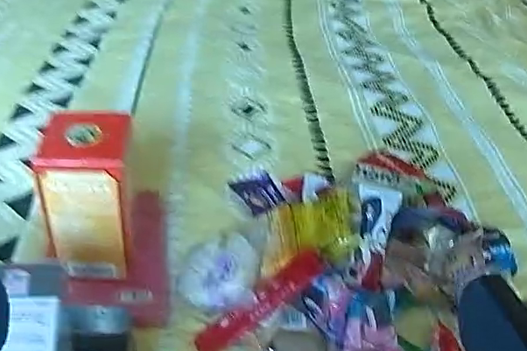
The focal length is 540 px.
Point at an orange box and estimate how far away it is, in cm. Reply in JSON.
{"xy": [80, 159], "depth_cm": 39.7}
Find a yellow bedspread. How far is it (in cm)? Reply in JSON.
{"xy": [420, 52], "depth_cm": 93.9}
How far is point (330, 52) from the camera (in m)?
0.937
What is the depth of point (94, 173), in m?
0.399
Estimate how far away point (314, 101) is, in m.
0.783
